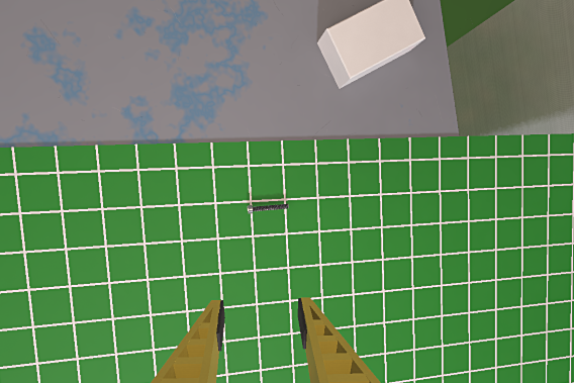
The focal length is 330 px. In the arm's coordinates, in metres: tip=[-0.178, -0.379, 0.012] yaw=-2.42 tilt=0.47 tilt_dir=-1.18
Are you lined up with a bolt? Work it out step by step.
Bolt: at (267, 207)
Where the gripper would land: (236, 267)
Gap right in the image ≈ 0.023 m
Gap up in the image ≈ 0.043 m
Image right, in the arm's axes = (cos(yaw), sin(yaw)) = (cos(-2.42), sin(-2.42)) = (-0.751, -0.661)
Image up, in the arm's axes = (-sin(yaw), cos(yaw)) = (0.661, -0.751)
Move = gap right * image right + gap up * image up = 0.023 * (-0.751, -0.661) + 0.043 * (0.661, -0.751) = (0.011, -0.047) m
Goal = tip + move = (-0.178, -0.379) + (0.011, -0.047) = (-0.167, -0.426) m
Length of the move = sqrt(0.011^2 + (-0.047)^2) = 0.048 m
Lined up (within 0.02 m)? 0.048 >= 0.02, so no
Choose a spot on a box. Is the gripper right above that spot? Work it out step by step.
Box: at (370, 38)
Where the gripper would land: (236, 267)
Gap right in the image ≈ 0.096 m
Gap up in the image ≈ 0.157 m
Image right, in the arm's axes = (cos(yaw), sin(yaw)) = (cos(-2.42), sin(-2.42)) = (-0.751, -0.661)
Image up, in the arm's axes = (-sin(yaw), cos(yaw)) = (0.661, -0.751)
Move = gap right * image right + gap up * image up = 0.096 * (-0.751, -0.661) + 0.157 * (0.661, -0.751) = (0.032, -0.181) m
Goal = tip + move = (-0.178, -0.379) + (0.032, -0.181) = (-0.146, -0.560) m
Length of the move = sqrt(0.032^2 + (-0.181)^2) = 0.184 m
Lined up (within 0.02 m)? 0.184 >= 0.02, so no
